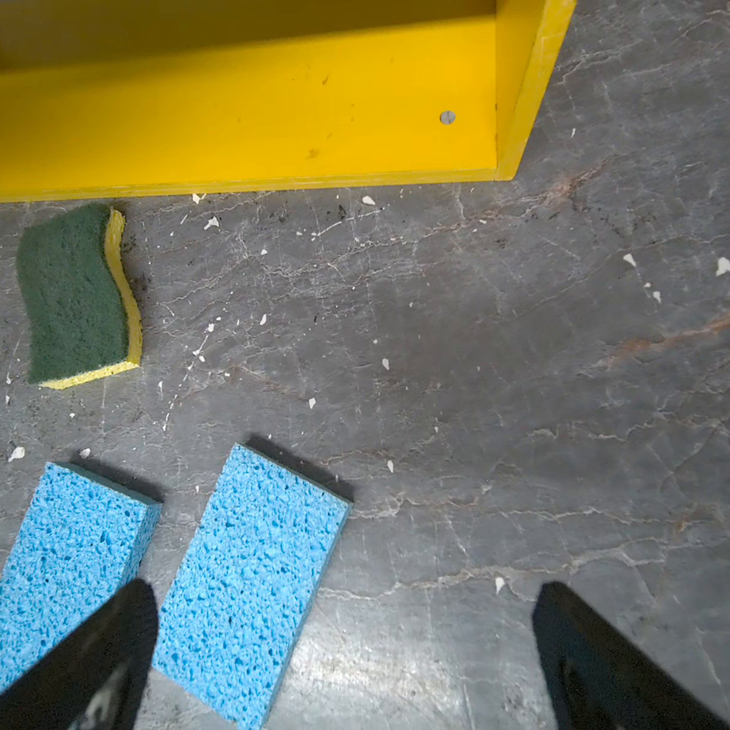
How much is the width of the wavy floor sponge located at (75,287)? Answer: ~7 cm
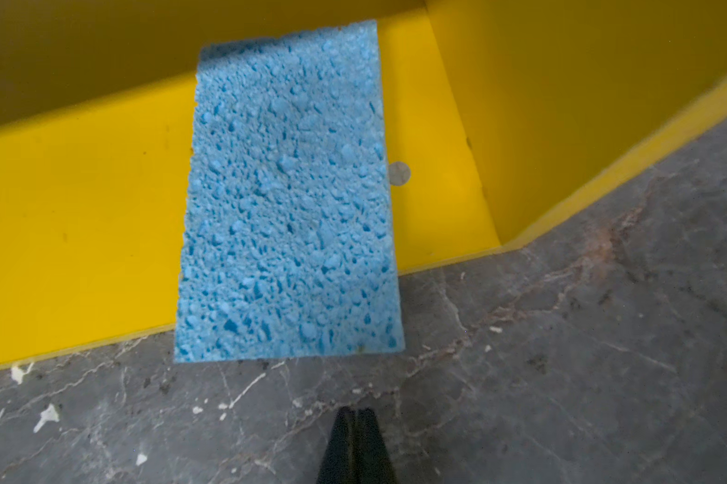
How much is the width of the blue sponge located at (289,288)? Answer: ~7 cm
